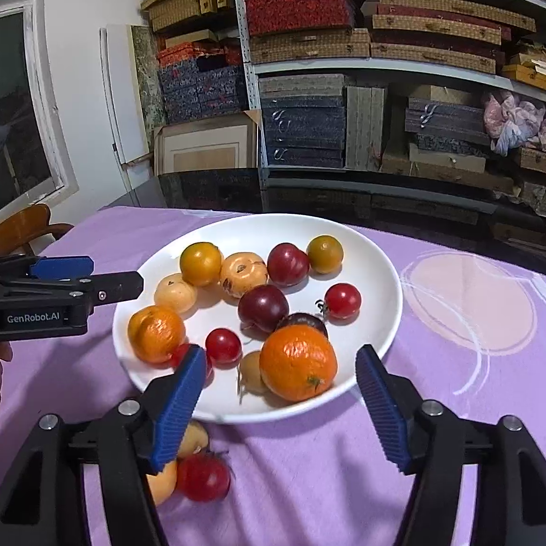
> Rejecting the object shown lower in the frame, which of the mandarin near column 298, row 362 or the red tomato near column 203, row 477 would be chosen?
the mandarin
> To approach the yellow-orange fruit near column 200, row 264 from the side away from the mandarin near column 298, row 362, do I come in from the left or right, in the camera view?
left
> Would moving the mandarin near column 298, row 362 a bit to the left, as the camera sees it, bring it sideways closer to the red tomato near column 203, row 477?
yes
